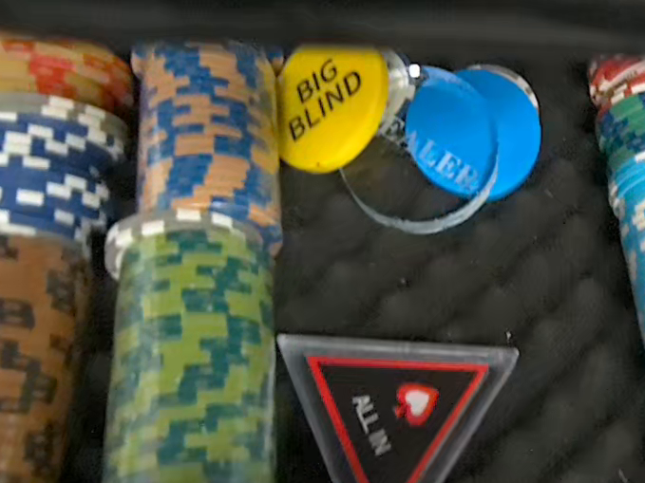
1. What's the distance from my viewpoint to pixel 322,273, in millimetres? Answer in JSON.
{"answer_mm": 224}
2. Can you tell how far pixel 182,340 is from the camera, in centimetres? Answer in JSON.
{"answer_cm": 19.0}
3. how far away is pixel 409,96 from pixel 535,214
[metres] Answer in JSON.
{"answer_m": 0.061}
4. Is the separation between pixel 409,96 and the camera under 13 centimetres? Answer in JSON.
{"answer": false}
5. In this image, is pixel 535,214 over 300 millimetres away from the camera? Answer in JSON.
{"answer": false}
